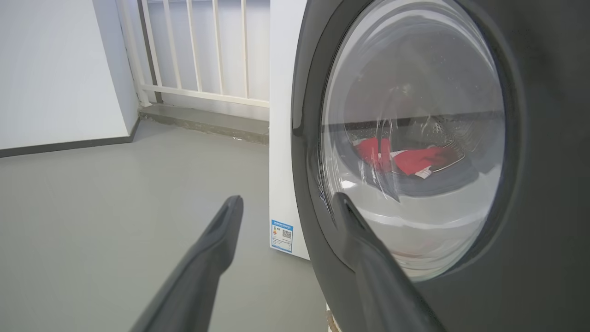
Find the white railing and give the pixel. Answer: [195, 47]
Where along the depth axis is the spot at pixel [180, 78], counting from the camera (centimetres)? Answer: roughly 135.2 cm
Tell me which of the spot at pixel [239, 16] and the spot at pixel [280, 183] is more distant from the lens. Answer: the spot at pixel [239, 16]
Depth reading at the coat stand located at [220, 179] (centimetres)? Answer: not in the image
